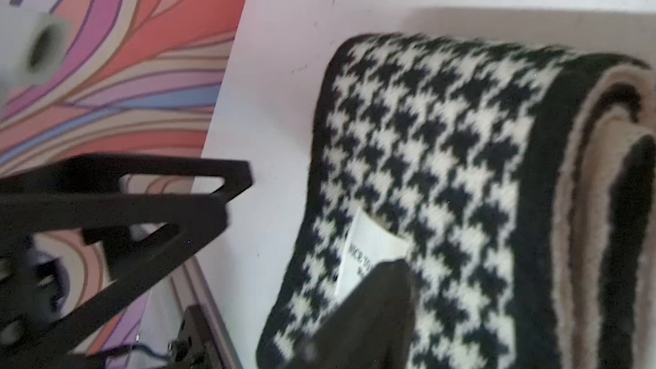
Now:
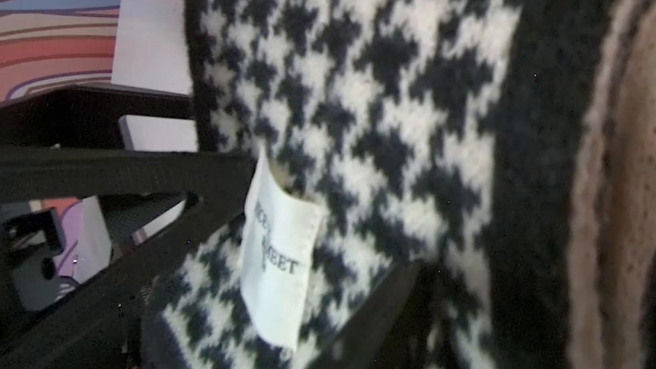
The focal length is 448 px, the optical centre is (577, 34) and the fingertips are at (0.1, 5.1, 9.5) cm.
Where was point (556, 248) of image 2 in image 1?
[552, 242]
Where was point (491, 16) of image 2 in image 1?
[519, 120]
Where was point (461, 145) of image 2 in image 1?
[500, 188]
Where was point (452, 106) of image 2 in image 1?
[496, 168]
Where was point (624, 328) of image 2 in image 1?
[587, 298]
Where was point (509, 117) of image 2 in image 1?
[527, 170]
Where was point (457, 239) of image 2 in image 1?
[494, 245]
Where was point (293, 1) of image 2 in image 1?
[401, 108]
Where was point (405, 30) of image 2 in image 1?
[473, 127]
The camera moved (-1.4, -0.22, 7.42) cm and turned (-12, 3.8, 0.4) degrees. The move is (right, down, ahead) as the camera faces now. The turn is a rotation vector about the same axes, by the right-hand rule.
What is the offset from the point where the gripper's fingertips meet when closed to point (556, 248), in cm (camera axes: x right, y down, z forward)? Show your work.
In image 1: (552, 242)
Lens distortion: small, but non-square pixels can throw off triangulation
Depth: about 7.4 cm
Right of the camera: about -0.3 cm
Down from the camera: about 3.3 cm
From the fingertips = (right, down, depth) - fingertips = (-0.3, 3.3, 7.4) - (0.1, 5.1, 9.5) = (-0.4, -1.8, -2.1) cm
If I closed now, would that point be between the fingertips? no
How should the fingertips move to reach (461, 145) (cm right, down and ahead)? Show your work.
In image 1: (500, 188)
Lens distortion: small, but non-square pixels can throw off triangulation
Depth: about 8.7 cm
Right of the camera: about -2.2 cm
Down from the camera: about 2.0 cm
From the fingertips = (right, down, depth) - fingertips = (-2.2, 2.0, 8.7) - (0.1, 5.1, 9.5) = (-2.3, -3.1, -0.8) cm
If I closed now, would that point be between the fingertips? no
